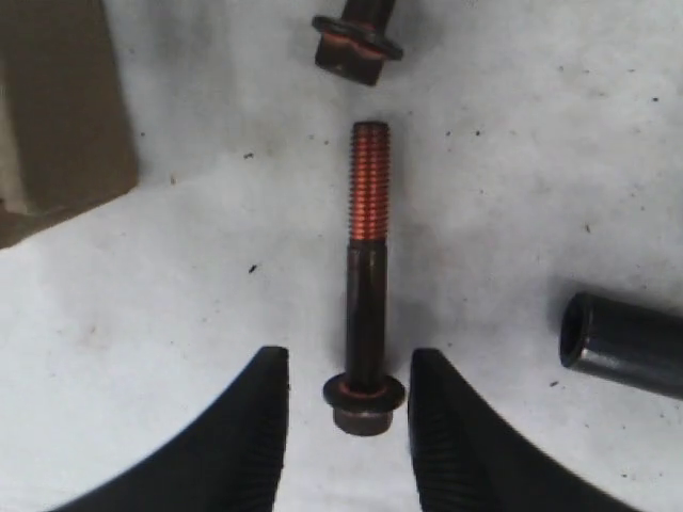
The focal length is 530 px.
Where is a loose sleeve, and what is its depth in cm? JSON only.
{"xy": [623, 340], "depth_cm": 11.1}
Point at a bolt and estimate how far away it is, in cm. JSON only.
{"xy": [367, 287], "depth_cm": 12.3}
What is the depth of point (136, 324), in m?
0.149
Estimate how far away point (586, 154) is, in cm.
11.6
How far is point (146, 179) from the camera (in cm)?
13.8
